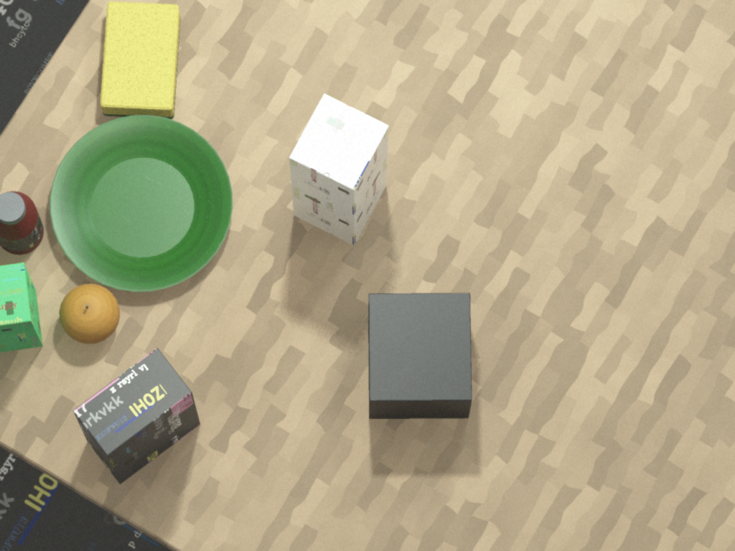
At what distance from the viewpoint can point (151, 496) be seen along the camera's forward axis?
2.992 meters

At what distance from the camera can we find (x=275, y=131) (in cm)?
308.2

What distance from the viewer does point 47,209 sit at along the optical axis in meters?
3.062

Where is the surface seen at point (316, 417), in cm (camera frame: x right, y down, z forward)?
(-5.1, 14.2, 301.1)

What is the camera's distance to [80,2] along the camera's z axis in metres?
4.080

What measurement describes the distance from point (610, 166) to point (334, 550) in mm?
484

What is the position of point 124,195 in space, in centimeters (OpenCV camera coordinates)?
(-24.7, -8.1, 306.1)

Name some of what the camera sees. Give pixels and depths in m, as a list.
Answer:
- box (419, 356): 2.933 m
- bottle (19, 224): 2.973 m

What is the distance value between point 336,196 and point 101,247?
282 millimetres

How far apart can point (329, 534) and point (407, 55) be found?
50.4 cm

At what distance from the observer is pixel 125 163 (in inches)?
120.84

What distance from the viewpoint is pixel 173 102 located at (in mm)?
3063

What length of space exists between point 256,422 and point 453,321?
23.1cm

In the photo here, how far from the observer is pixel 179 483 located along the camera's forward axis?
9.826 ft

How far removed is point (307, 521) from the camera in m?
2.986
